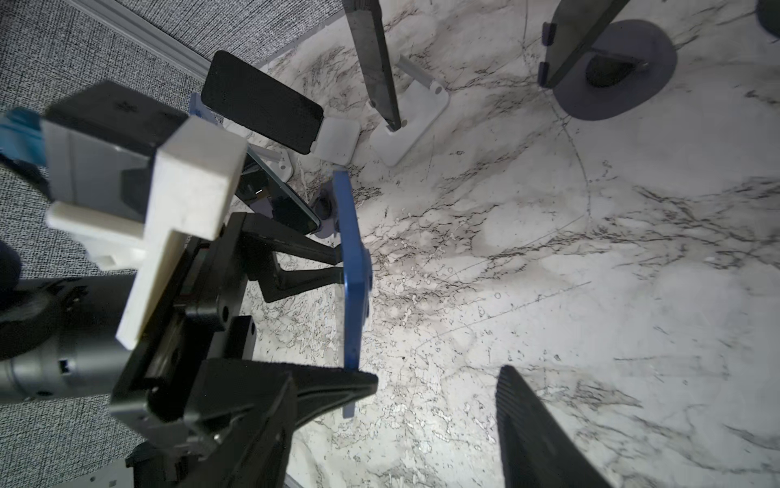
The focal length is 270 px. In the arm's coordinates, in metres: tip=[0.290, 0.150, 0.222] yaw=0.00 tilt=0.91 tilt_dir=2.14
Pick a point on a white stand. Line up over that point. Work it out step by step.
White stand: at (334, 144)
Going straight down, the gripper lands at: (500, 340)
Offset right in the image ≈ -0.217 m
Offset up in the image ≈ 0.268 m
Image right, in the arm's axes = (cos(yaw), sin(yaw)) = (cos(0.00), sin(0.00)) = (1.000, 0.000)
Image up, in the arm's axes = (-sin(yaw), cos(yaw)) = (0.000, 1.000)
Move = offset right × image right + offset up × image up = -0.217 × (1.000, 0.000) + 0.268 × (0.000, 1.000) = (-0.217, 0.268) m
Goal = tip + move = (0.290, 0.150) + (-0.217, 0.268) = (0.073, 0.418) m
Distance to move = √((-0.217)² + 0.268²) = 0.345 m
Lined up to begin with (within 0.02 m)? 0.345 ≥ 0.02, so no
